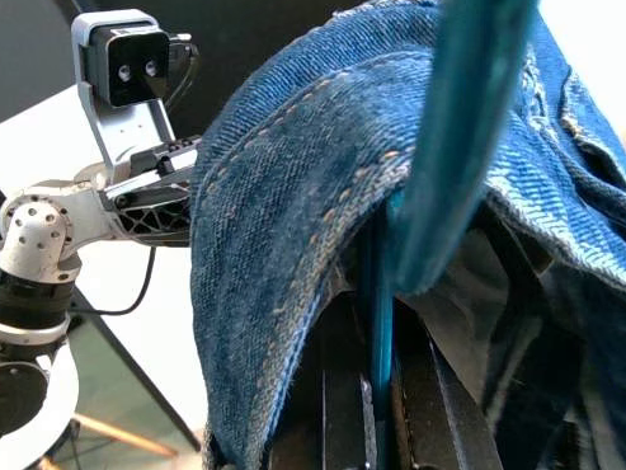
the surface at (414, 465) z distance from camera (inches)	2.5
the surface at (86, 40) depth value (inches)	11.0
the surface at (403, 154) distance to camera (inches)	2.9
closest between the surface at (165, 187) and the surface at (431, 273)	surface at (431, 273)
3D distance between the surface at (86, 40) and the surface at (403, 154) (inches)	10.3
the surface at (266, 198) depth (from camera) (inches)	3.6
